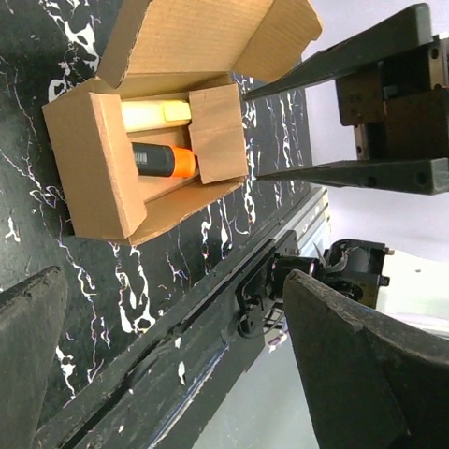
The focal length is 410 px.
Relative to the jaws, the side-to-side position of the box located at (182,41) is 0.4 centimetres right.
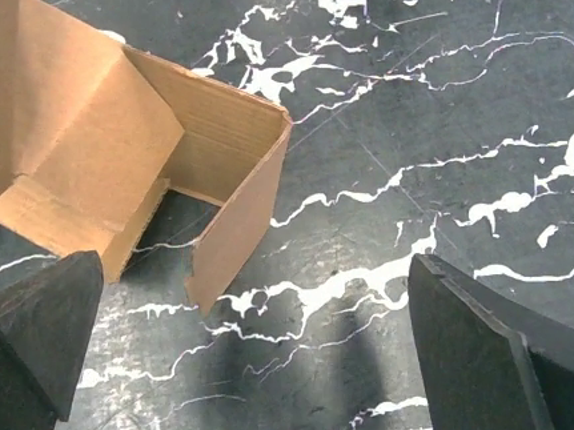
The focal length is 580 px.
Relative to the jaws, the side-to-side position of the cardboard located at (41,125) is 5.7 centimetres left.
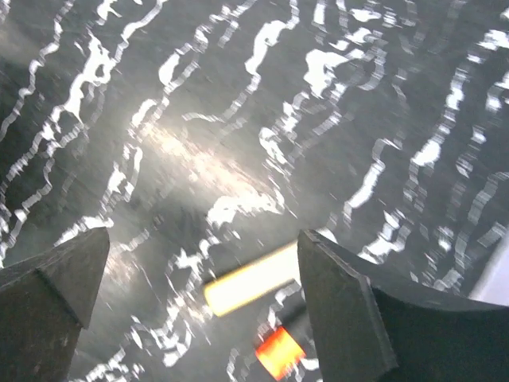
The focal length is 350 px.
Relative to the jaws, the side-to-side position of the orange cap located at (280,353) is 5.9 centimetres right.
